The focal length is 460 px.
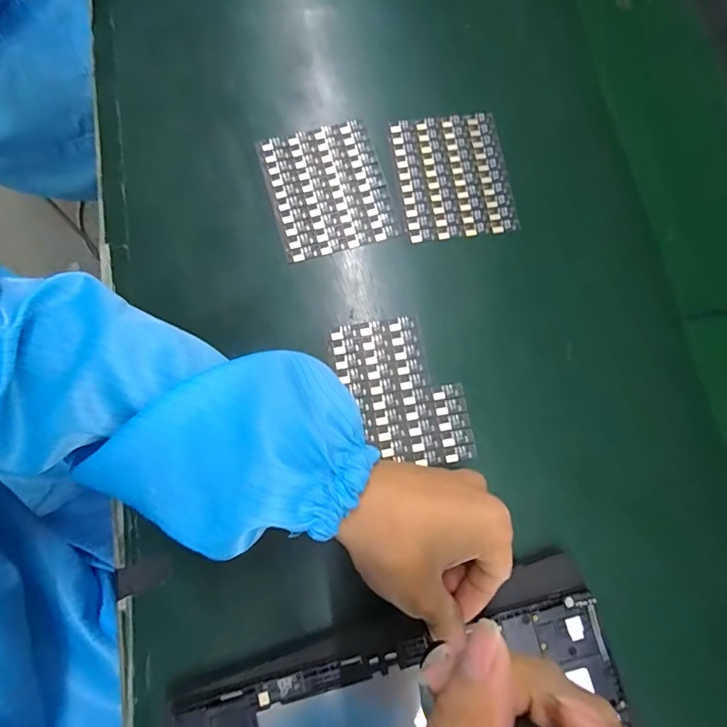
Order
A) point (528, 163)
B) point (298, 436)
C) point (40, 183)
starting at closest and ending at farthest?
point (298, 436), point (528, 163), point (40, 183)

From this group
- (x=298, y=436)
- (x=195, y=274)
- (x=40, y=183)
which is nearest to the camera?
(x=298, y=436)

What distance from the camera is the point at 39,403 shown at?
0.232m

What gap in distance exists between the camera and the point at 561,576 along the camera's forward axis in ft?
0.896

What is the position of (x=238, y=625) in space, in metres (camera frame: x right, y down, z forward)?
(-0.073, 0.153, 0.272)

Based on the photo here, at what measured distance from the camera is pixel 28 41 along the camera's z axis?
0.502 metres

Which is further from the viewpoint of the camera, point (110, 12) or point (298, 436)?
point (110, 12)

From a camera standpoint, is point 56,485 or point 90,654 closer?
point 90,654

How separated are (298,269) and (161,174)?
0.119 m

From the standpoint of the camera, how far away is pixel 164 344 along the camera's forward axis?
0.239 metres

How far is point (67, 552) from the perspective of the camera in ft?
1.066

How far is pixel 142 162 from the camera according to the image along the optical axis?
1.070 ft

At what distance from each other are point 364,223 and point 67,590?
0.323 metres

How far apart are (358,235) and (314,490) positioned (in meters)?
0.188

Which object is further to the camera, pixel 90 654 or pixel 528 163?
pixel 528 163

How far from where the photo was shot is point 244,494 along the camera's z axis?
203 millimetres

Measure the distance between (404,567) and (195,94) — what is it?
1.148 feet

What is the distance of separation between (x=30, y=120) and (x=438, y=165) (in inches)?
19.78

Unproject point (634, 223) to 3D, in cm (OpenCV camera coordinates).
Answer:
(26.4, -13.6, 44.9)

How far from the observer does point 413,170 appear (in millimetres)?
337

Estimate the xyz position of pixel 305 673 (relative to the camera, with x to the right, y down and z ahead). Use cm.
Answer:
(-3.2, 17.1, 25.7)

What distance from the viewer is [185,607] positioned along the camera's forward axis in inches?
10.75

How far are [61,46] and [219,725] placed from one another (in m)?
0.670
